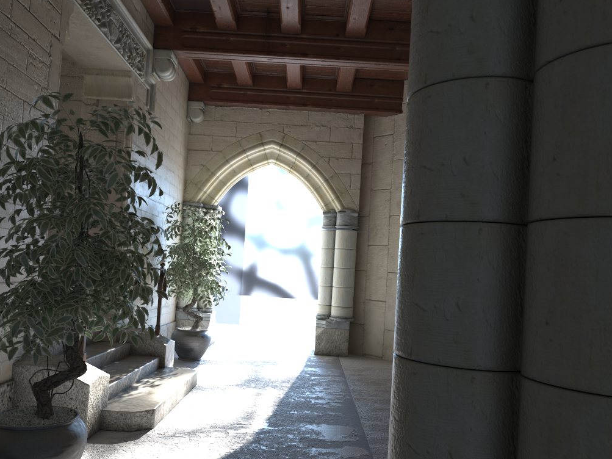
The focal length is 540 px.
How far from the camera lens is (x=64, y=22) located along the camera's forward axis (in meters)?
3.30

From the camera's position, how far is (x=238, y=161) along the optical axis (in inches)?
263

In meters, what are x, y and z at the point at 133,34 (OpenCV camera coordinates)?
(-1.40, -1.59, 4.48)

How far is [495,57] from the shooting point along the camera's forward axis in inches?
34.3

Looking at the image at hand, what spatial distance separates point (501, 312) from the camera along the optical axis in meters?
0.84

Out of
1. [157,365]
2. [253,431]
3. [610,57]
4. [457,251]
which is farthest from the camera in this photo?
[157,365]

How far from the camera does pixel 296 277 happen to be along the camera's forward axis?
836 cm

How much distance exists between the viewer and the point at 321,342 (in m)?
6.40

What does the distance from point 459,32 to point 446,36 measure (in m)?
0.02

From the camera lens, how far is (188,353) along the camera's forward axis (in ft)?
17.8

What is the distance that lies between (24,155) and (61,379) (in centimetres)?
94

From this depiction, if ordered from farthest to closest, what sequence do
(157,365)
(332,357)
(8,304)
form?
1. (332,357)
2. (157,365)
3. (8,304)

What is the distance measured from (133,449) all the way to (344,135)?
15.5 ft

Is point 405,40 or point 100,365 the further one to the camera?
point 405,40

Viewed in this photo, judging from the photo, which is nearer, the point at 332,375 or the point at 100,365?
the point at 100,365

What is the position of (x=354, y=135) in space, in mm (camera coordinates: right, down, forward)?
(587, -1137, 6636)

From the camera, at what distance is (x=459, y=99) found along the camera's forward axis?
0.88 m

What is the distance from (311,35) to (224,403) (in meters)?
3.33

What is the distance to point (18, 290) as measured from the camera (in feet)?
6.95

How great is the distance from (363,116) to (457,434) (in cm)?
608

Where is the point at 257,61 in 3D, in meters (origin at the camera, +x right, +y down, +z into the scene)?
(-0.46, -1.59, 5.19)

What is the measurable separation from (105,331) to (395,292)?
4.53 metres

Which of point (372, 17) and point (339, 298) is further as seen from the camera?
point (339, 298)
